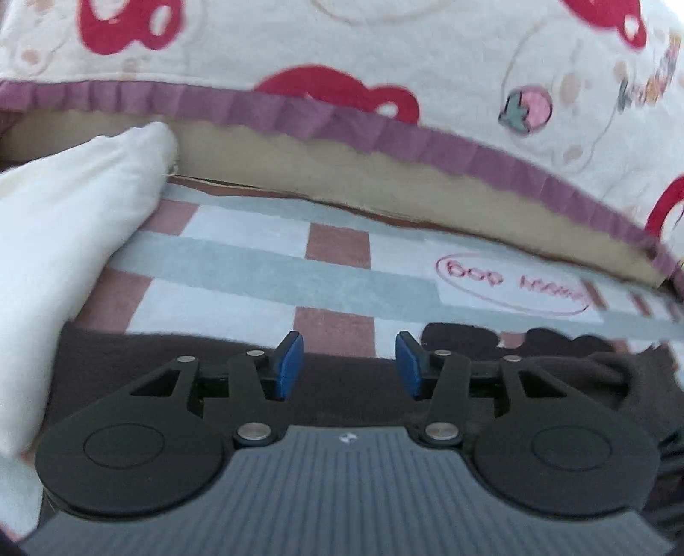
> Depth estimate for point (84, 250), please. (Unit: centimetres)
~18.8cm
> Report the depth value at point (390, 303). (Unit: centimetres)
~29.7cm
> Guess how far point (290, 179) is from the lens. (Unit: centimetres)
~40.6cm
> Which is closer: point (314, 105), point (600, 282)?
point (314, 105)
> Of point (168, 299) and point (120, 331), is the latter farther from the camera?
nope
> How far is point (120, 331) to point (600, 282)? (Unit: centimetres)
~68.7cm
